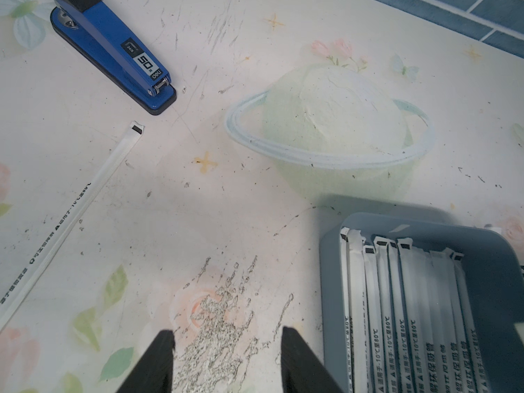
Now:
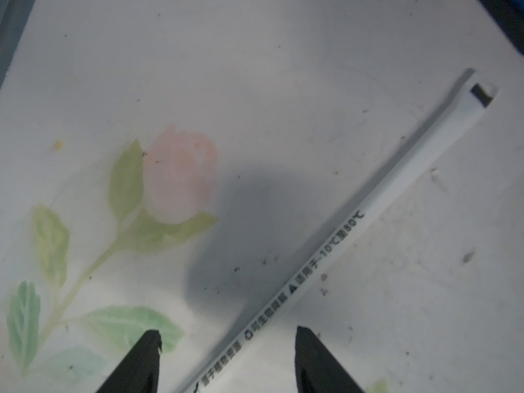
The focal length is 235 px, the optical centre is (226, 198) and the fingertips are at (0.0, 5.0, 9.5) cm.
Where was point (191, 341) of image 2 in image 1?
out of view
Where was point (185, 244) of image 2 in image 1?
out of view
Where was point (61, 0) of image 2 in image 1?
out of view
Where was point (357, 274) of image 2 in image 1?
[98, 214]
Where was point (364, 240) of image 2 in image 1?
[99, 198]
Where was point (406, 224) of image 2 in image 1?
[118, 186]
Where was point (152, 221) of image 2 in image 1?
out of view
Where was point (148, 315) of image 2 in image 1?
out of view
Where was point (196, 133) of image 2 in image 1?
out of view
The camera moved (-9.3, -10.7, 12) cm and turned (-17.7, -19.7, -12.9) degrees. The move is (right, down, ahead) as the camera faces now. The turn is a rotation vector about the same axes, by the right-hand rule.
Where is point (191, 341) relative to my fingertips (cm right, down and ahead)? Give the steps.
Same point in image 1: out of view, so can't triangulate
Estimated depth ≈ 12.1 cm
Right of the camera ≈ -1.8 cm
Down from the camera ≈ 6.9 cm
From the fingertips = (right, down, depth) − fingertips = (-1.8, 6.9, 12.1) − (0.0, 5.0, 9.5) = (-1.8, 1.9, 2.6) cm
Between the fingers? no
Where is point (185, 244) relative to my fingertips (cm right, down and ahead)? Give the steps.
Same point in image 1: out of view, so can't triangulate
Estimated depth ≈ 12.0 cm
Right of the camera = (x − centre x) × depth ÷ focal length = (185 − 226) × 12.0 ÷ 235 = -2.1 cm
Down from the camera = (y − centre y) × depth ÷ focal length = (244 − 198) × 12.0 ÷ 235 = 2.3 cm
From the fingertips = (right, down, depth) − fingertips = (-2.1, 2.3, 12.0) − (0.0, 5.0, 9.5) = (-2.1, -2.7, 2.5) cm
Between the fingers? no
